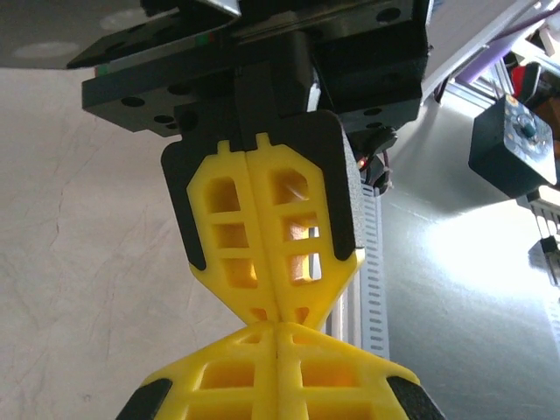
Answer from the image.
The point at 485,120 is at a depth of 69.7 centimetres.
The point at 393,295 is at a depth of 46.8 centimetres.
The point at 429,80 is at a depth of 35.1 centimetres.
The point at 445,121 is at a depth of 70.1 centimetres.
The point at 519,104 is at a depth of 69.0 centimetres.
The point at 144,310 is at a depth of 34.0 centimetres.
